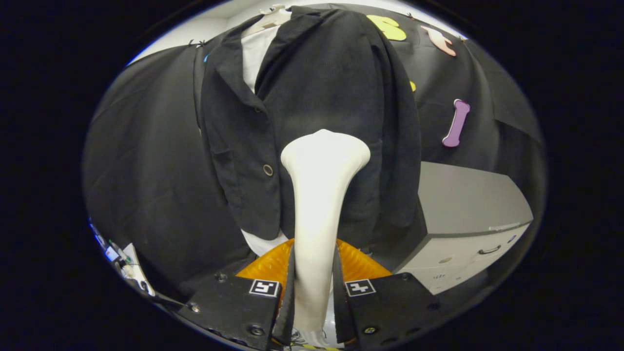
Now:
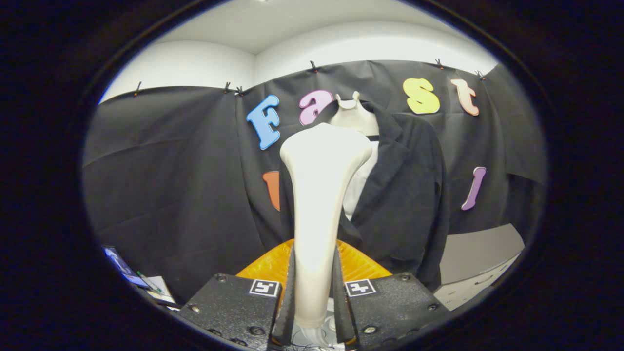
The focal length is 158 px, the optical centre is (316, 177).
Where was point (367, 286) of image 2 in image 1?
on the gripper
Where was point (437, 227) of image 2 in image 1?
[388, 115]
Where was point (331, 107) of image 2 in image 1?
[252, 20]
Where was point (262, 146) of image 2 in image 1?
hidden
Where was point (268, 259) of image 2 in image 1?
on the gripper
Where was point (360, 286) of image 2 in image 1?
on the gripper
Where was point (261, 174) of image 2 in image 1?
hidden
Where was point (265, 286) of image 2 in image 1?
on the gripper
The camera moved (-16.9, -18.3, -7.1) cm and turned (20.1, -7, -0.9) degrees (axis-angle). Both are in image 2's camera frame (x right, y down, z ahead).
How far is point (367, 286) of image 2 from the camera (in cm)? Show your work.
In image 1: it moves with the camera, so can't triangulate
Depth by eye: about 6.0 cm
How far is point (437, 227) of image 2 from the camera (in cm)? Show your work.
In image 1: (388, 115)
Lens distortion: too large to triangulate
Depth by eye: about 29.7 cm
